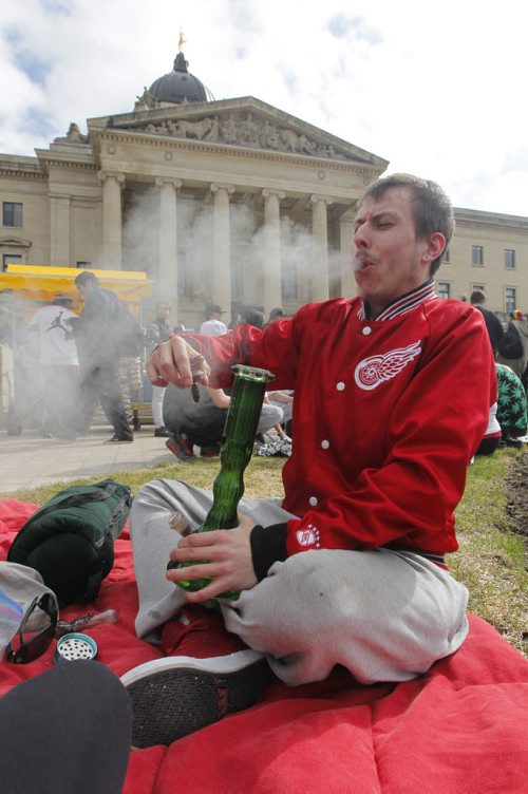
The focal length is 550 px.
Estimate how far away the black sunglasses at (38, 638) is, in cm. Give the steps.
Edge pixels: (52, 592), (13, 664)
Real size ≈ 23.4 cm
Size in the image = √((52 − 13)² + (664 − 592)²) = 82 px
Distance from the camera = focal length × real size ÷ size in the image = 550 × 23.4 ÷ 82 = 157.0 cm
